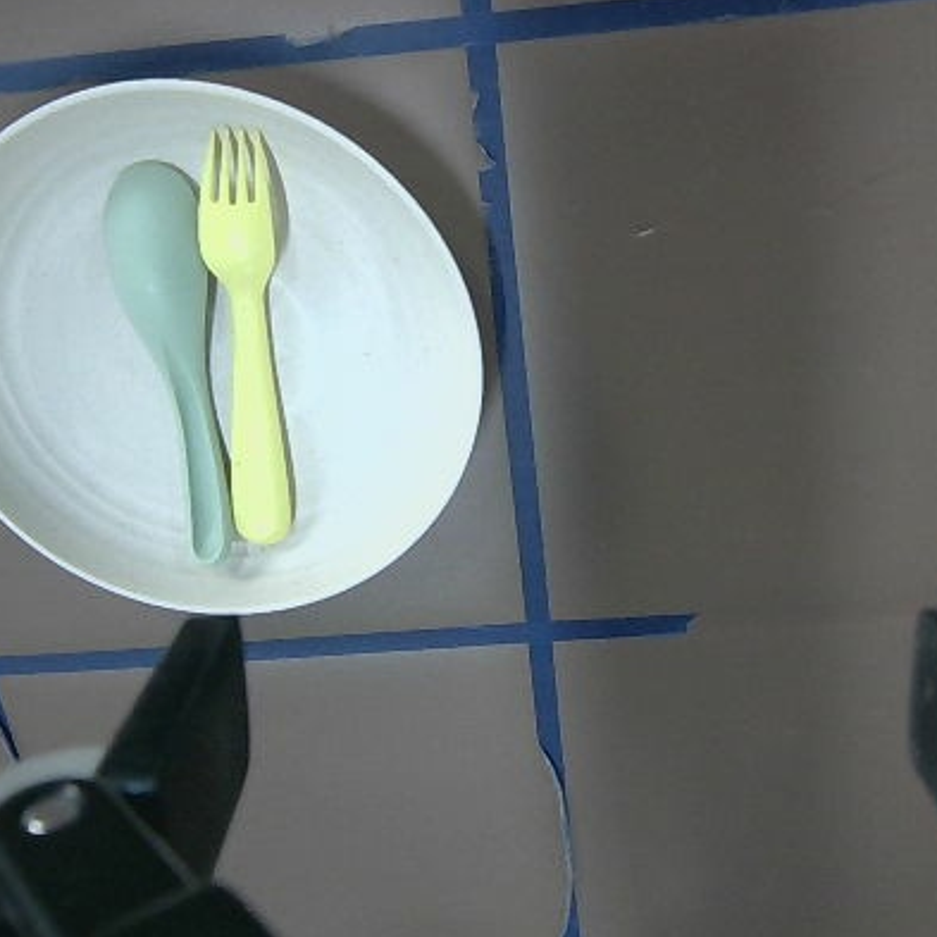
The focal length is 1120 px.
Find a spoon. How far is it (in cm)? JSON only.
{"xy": [151, 206], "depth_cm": 37.7}
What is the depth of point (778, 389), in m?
0.41
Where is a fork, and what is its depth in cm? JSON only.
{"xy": [234, 222], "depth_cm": 37.4}
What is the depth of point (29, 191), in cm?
37.8
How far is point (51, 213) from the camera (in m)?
0.39
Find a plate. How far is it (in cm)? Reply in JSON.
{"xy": [51, 406], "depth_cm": 41.6}
